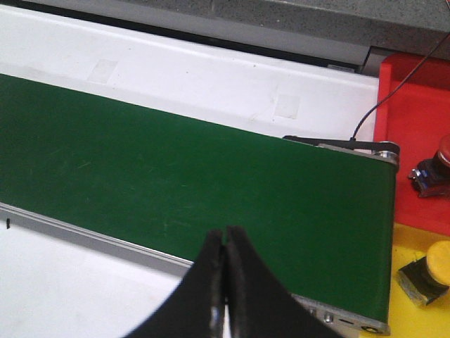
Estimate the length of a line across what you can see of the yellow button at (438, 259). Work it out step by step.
True span ~ 3.2 cm
Opposite edges: (438, 241), (438, 281)
Span in the image = 281 - 241 = 40 px
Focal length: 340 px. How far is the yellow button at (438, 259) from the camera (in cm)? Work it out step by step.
Distance = focal length * true span / span in the image = 340 * 3.2 / 40 = 27.2 cm
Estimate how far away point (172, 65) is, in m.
0.52
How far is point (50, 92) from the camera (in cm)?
39.9
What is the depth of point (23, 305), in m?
0.34
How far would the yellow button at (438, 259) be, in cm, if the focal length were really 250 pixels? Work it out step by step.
Distance = focal length * true span / span in the image = 250 * 3.2 / 40 = 20.0 cm
